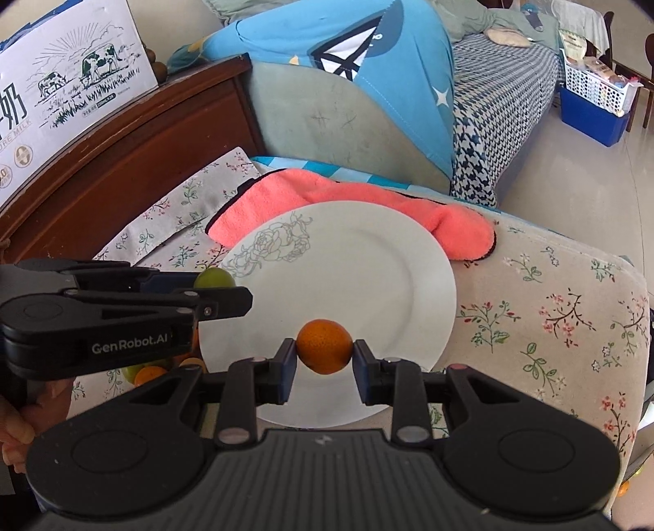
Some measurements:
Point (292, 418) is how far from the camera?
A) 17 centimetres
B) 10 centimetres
A)
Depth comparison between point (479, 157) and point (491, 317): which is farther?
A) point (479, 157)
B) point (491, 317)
A)
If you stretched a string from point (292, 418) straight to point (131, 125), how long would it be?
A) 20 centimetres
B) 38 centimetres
B)
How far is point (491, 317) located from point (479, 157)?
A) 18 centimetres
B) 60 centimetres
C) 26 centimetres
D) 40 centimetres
C)
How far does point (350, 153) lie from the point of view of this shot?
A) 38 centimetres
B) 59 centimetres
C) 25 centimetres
A)
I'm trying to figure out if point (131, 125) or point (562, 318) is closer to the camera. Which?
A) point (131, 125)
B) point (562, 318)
B)
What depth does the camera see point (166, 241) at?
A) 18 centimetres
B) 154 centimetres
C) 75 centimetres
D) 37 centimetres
D)
